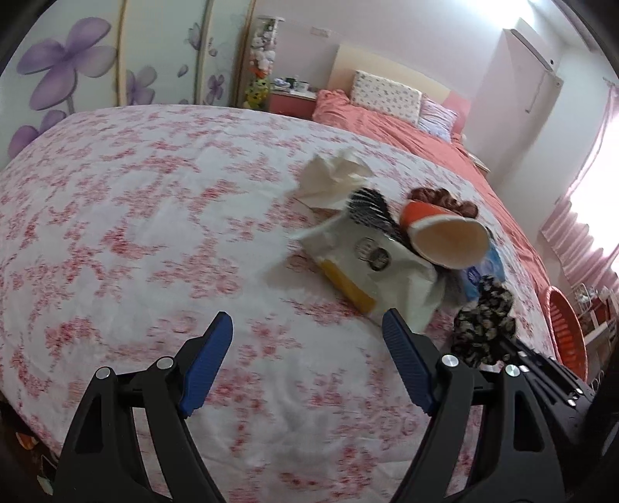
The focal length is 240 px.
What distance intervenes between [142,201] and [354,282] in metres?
0.22

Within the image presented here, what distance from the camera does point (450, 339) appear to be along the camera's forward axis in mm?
176

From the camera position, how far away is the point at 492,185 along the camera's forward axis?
97.51 inches

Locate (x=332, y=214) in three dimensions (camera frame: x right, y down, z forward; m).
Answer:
(0.024, -0.037, 0.231)

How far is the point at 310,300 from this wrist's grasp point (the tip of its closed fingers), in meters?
0.04

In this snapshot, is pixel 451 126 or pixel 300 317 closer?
pixel 300 317

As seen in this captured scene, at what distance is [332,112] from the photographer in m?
1.46

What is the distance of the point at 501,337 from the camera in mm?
129

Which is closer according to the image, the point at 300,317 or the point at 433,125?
the point at 300,317

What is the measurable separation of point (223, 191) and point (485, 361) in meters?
0.29

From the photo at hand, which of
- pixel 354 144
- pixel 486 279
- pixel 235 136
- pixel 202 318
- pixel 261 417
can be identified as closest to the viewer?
pixel 261 417

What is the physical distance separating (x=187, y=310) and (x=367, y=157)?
357 mm

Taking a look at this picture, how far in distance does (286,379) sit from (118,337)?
0.381 feet

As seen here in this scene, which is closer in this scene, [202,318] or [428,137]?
[202,318]

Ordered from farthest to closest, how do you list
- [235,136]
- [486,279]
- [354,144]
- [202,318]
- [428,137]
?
[428,137] → [354,144] → [235,136] → [486,279] → [202,318]

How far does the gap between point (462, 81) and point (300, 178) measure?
9.021ft

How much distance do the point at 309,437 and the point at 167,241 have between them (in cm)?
17.8

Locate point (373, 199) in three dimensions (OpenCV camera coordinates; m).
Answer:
(0.052, -0.042, 0.182)

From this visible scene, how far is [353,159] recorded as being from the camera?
22.5 cm

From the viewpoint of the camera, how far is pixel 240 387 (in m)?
0.12

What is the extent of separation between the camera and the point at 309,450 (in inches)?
4.06

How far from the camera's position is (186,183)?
0.23 meters

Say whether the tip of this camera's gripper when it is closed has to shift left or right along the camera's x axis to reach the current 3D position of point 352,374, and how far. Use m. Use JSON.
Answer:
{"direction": "right", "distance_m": 0.029}

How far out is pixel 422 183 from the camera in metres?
0.37

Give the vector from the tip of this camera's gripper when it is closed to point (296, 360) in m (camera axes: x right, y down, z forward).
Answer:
(-0.007, 0.034, 0.010)

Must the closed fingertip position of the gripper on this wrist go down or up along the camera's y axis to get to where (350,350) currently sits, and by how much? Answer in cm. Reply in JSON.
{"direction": "down", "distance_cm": 3.3}

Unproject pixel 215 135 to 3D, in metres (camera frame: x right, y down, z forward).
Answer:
(-0.142, -0.178, 0.314)
